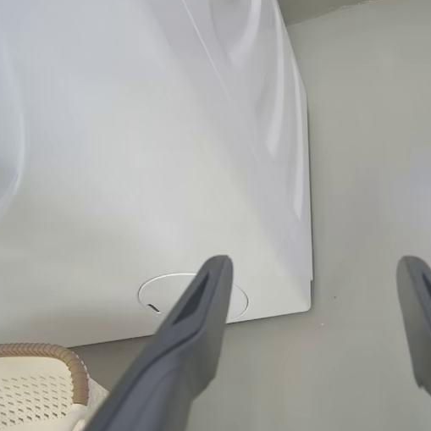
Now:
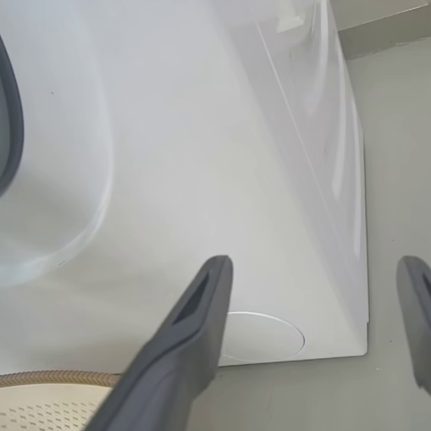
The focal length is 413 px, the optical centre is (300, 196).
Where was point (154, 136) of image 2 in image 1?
[64, 89]
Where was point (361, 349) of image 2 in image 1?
[304, 306]
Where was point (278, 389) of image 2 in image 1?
[225, 350]
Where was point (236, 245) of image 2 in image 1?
[166, 205]
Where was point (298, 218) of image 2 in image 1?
[225, 173]
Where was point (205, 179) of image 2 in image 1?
[124, 135]
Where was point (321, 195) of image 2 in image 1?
[252, 152]
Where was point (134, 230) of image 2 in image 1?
[56, 193]
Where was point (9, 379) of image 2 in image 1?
out of view
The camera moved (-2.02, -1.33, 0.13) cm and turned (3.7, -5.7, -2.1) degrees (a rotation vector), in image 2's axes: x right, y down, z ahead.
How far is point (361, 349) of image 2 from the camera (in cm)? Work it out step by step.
Same point in image 1: (304, 306)
Lens distortion: small
Without the rotation = (304, 306) rotated by (-3.7, 5.7, 2.1) degrees = (341, 337)
Parallax in x = 341 − 361 = -20 px
Pixels from centre = 341 − 300 = 41 px
Depth = (focal length × move right − pixels from centre × move ahead) ÷ parallax = (413 × (-2.02) − 41 × 0.13) ÷ (-20) = (-834.26 − 5.33) ÷ (-20) = -839.59 ÷ (-20) = 42.0 cm
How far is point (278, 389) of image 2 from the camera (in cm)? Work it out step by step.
Same point in image 1: (225, 350)
Lens distortion: small
Without the rotation = (225, 350) rotated by (-3.7, 5.7, 2.1) degrees = (259, 377)
Parallax in x = 259 − 278 = -19 px
Pixels from centre = 259 − 300 = -41 px
Depth = (focal length × move right − pixels from centre × move ahead) ÷ parallax = (413 × (-2.02) − (-41) × 0.13) ÷ (-19) = (-834.26 − (-5.33)) ÷ (-19) = -828.93 ÷ (-19) = 43.6 cm
